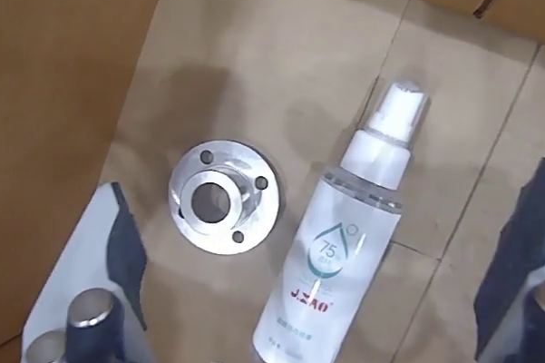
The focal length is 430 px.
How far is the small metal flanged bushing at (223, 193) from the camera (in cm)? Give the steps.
Real span ≈ 5.5 cm
Edge pixels: (223, 140), (223, 254)
Span in the image = 254 - 140 = 114 px
Depth = focal length · real span / span in the image = 430 · 5.5 / 114 = 20.7 cm
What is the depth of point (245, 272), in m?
0.220
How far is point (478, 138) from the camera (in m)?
0.200
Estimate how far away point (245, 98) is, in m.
0.210
